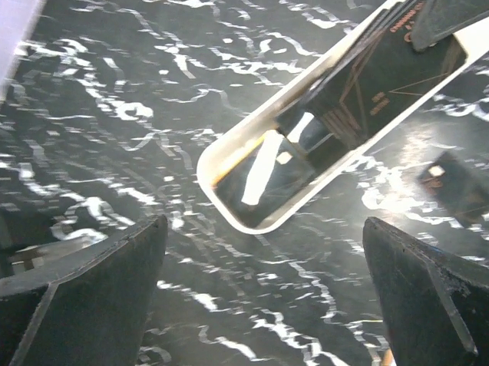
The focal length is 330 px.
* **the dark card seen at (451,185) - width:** 5.1 centimetres
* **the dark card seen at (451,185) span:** 8.3 centimetres
